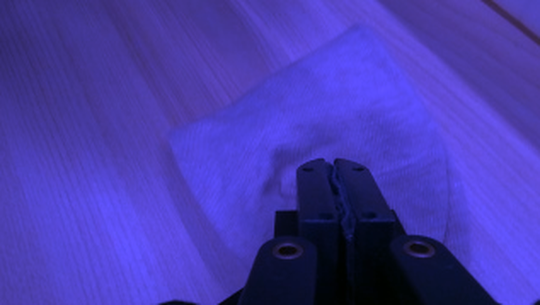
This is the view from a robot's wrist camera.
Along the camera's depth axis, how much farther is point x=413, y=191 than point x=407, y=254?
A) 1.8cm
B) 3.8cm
B) 3.8cm
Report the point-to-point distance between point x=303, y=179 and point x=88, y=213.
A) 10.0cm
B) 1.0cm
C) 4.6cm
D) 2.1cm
A) 10.0cm
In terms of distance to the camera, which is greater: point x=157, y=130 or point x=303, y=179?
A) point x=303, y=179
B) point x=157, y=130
B) point x=157, y=130
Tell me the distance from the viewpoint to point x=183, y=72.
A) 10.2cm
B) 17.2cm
B) 17.2cm
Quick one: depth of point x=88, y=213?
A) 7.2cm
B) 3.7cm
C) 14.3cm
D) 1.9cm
C) 14.3cm
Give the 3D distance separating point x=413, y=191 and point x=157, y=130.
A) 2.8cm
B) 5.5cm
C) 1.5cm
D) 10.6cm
D) 10.6cm
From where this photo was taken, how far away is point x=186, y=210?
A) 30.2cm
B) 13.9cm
B) 13.9cm
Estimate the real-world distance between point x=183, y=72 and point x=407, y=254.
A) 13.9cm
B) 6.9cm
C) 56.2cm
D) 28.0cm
A) 13.9cm
